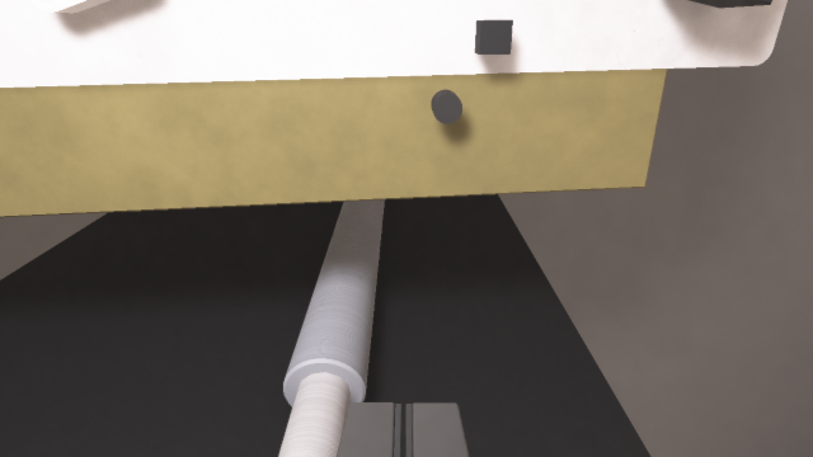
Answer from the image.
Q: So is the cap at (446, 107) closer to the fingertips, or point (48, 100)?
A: The cap at (446, 107) is the closer one.
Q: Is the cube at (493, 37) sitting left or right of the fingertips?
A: Easy: right.
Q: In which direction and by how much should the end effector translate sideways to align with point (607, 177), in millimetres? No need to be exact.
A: Roughly 184mm to the right for point (607, 177).
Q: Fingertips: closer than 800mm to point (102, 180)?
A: yes
